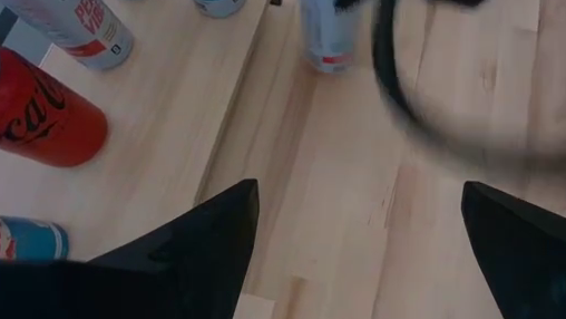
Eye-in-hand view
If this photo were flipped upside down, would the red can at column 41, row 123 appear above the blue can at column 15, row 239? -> no
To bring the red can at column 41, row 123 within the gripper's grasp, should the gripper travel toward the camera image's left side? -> yes
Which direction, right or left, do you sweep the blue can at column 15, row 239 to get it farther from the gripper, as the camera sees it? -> left
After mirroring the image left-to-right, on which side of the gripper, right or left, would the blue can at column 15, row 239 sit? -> right
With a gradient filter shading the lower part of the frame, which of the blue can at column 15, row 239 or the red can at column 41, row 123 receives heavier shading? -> the blue can
